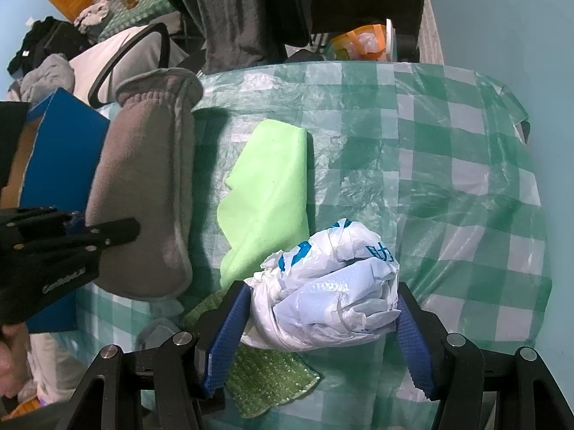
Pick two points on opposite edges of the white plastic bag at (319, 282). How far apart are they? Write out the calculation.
Actual size ≈ 4.8 cm
Edges: (319, 231), (320, 347)
Size in pixels = √((320 - 319)² + (347 - 231)²) = 116 px
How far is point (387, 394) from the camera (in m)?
0.168
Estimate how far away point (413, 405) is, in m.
0.163
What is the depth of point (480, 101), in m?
0.202
